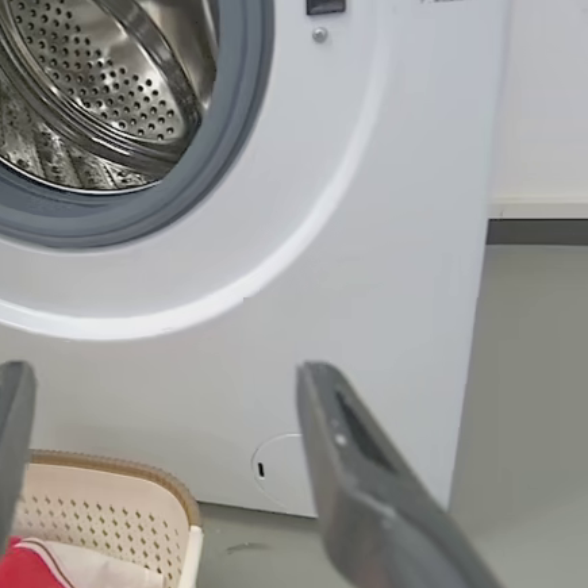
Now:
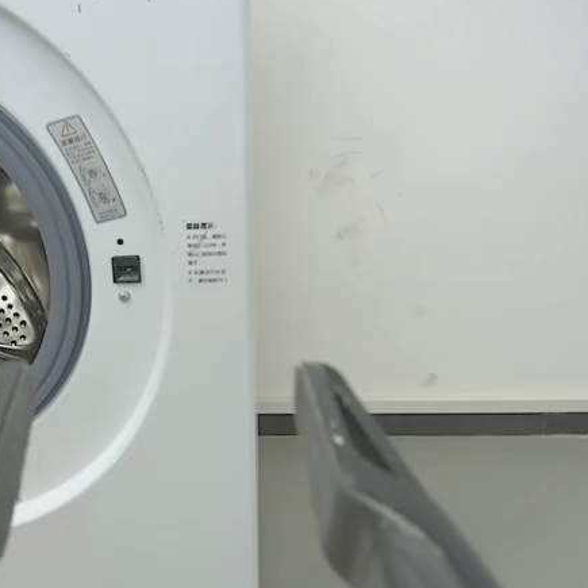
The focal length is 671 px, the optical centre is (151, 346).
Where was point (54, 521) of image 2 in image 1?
[217, 327]
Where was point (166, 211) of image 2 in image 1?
out of view
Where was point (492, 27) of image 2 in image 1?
out of view
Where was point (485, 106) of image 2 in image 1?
out of view
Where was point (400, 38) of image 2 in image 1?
out of view
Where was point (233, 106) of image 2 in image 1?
out of view
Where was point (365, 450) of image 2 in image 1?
on the gripper
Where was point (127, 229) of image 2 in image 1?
out of view
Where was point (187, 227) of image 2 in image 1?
out of view
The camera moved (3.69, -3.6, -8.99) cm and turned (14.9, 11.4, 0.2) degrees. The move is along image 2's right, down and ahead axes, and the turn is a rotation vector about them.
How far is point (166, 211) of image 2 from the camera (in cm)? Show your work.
In image 1: out of view, so can't triangulate
Estimated depth ≈ 48.3 cm
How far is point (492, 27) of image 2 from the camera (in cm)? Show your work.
In image 1: out of view, so can't triangulate
Estimated depth ≈ 91.7 cm
